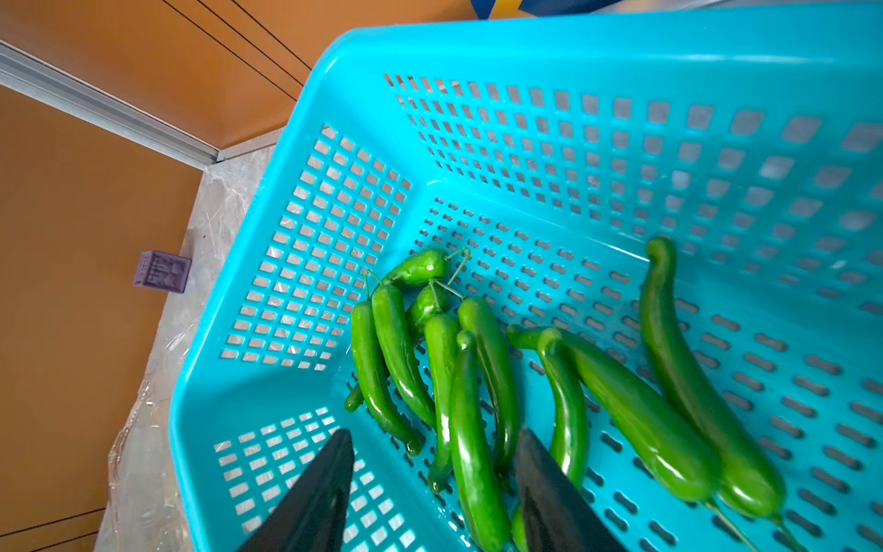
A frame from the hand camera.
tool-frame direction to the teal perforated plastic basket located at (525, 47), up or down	Up.
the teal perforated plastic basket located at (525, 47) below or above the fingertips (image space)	Above.
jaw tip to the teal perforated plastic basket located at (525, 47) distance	13.0cm.
